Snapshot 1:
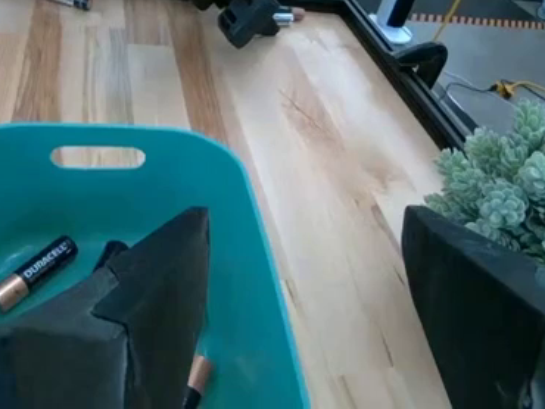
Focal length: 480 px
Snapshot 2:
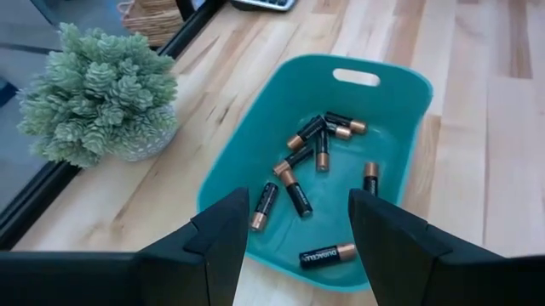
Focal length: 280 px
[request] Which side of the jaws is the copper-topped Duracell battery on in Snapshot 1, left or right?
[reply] left
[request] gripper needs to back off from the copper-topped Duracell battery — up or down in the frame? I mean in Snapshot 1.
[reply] up
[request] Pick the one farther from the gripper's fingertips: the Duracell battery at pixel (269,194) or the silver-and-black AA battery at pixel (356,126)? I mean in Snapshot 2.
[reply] the silver-and-black AA battery
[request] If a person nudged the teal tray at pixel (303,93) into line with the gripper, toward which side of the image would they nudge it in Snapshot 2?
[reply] left
